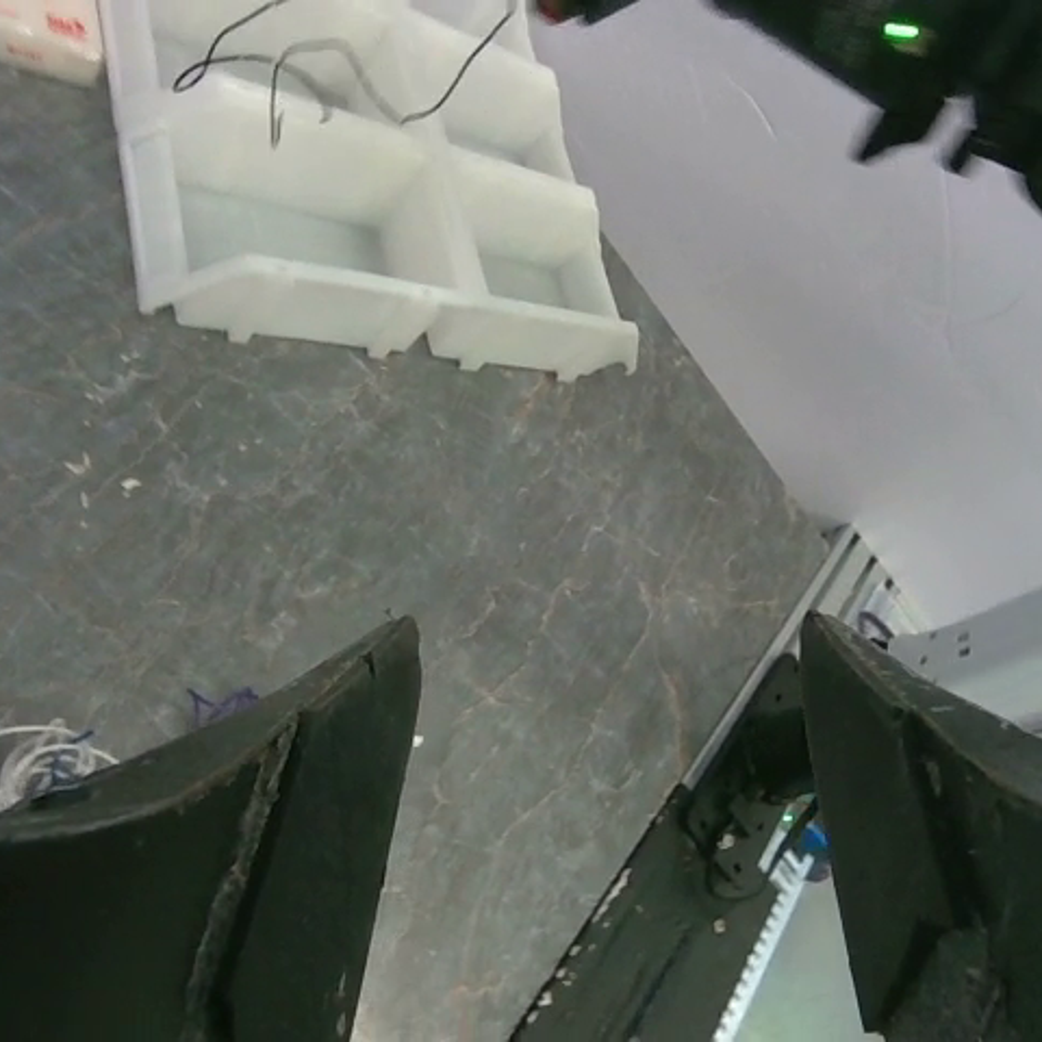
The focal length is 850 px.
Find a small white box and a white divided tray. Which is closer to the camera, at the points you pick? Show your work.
Small white box: at (48, 37), depth: about 47.3 cm
White divided tray: at (372, 233), depth: about 59.9 cm
Comparison: 47.3 < 59.9
Closer to the camera: small white box
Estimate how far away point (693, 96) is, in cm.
74.2
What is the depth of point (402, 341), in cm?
55.9
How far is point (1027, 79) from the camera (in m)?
0.227
